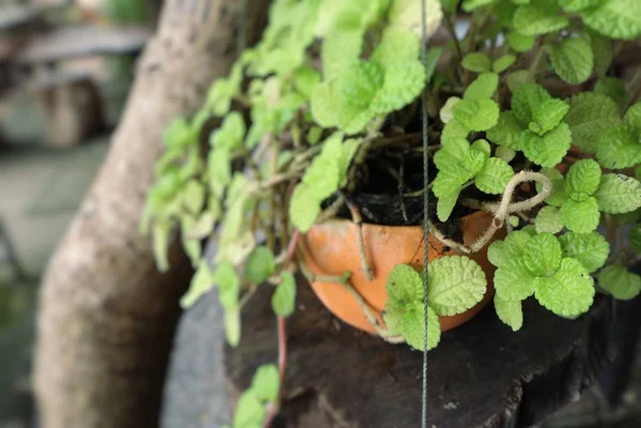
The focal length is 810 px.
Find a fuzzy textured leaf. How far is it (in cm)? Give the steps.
Pixel: (455, 285)
Endpoints: (436, 311), (472, 260)
Size in pixels = sqrt((472 - 436)**2 + (311 - 260)**2) = 62 px
Physical size ~ 4.1 cm
Depth = focal length * physical size / size in pixels = 810 * 4.1 / 62 = 53.6 cm
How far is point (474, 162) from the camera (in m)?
0.520
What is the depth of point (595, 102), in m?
0.551
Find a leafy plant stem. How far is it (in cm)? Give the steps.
Pixel: (360, 240)
Endpoints: (348, 200), (369, 279)
Size in pixels = sqrt((369 - 348)**2 + (279 - 200)**2) = 82 px
Physical size ~ 5.9 cm
Depth = focal length * physical size / size in pixels = 810 * 5.9 / 82 = 58.3 cm
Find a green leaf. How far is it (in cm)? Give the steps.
Pixel: (566, 290)
Endpoints: (537, 300), (593, 280)
Size in pixels = sqrt((593 - 537)**2 + (300 - 280)**2) = 59 px
Physical size ~ 3.6 cm
Depth = focal length * physical size / size in pixels = 810 * 3.6 / 59 = 49.4 cm
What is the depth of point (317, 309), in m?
0.736
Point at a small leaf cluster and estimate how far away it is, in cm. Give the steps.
Pixel: (546, 272)
Endpoints: (495, 285), (606, 258)
Size in pixels = sqrt((606 - 495)**2 + (285 - 258)**2) = 114 px
Physical size ~ 7.2 cm
Depth = focal length * physical size / size in pixels = 810 * 7.2 / 114 = 51.2 cm
